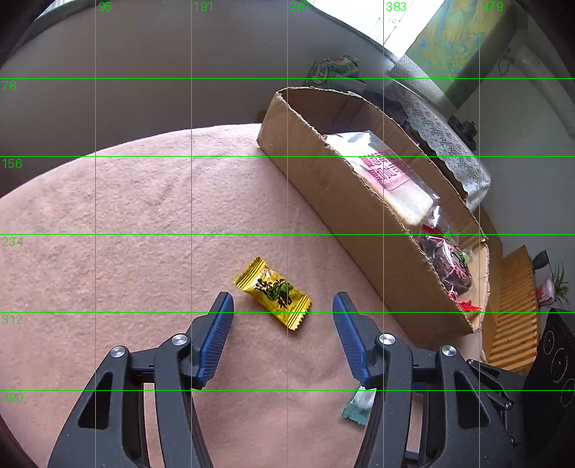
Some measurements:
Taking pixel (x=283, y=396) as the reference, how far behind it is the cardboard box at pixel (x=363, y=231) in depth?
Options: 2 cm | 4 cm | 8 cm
4 cm
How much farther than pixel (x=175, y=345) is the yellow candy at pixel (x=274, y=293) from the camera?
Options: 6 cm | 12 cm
6 cm
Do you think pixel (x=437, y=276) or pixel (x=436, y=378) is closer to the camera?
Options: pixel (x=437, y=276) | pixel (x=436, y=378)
pixel (x=436, y=378)
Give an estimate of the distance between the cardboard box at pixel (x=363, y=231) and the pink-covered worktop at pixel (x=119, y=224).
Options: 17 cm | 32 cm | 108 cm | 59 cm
17 cm
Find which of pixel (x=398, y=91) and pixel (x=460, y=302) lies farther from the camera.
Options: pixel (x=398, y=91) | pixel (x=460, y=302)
pixel (x=398, y=91)
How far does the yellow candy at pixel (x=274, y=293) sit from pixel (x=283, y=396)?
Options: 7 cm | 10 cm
7 cm
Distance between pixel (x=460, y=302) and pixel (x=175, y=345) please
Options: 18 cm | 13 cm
18 cm
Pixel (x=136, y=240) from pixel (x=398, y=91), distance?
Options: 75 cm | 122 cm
122 cm
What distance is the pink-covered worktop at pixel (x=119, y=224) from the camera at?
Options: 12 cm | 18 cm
12 cm
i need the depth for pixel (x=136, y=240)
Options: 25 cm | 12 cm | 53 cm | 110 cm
12 cm
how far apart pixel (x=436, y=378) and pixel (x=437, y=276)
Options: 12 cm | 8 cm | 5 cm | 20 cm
8 cm
